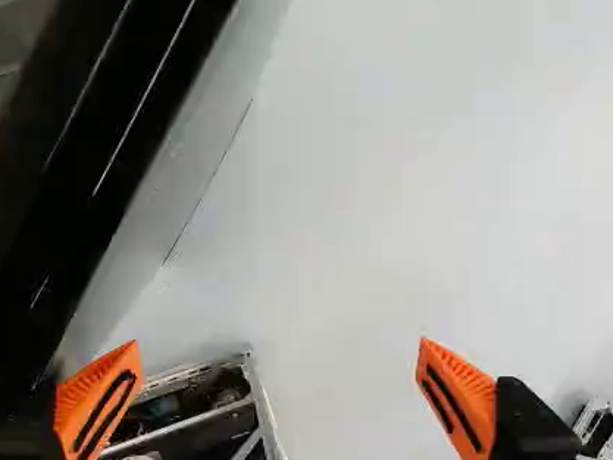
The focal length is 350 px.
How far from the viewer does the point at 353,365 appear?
101.6cm

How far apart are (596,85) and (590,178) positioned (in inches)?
10.37

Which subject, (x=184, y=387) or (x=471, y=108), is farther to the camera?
(x=471, y=108)

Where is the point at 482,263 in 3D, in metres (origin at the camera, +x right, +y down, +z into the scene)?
(0.525, 0.106, 1.093)

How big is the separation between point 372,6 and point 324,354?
2.985 feet

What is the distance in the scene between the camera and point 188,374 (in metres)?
0.838

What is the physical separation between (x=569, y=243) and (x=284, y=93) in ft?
3.250

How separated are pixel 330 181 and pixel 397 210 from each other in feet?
0.695

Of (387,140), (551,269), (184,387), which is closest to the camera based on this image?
(184,387)

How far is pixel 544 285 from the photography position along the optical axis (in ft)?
3.805

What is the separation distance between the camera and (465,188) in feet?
3.453

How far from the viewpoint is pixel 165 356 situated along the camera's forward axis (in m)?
0.870

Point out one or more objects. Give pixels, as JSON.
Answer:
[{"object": "dark flat fridge door", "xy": [74, 140]}]

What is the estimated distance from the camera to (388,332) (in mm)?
1037

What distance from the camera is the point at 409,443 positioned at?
1094 millimetres

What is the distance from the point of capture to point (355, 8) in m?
0.930

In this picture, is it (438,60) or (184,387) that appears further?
(438,60)

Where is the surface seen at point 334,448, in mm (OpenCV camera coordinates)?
(87, 677, 1025)
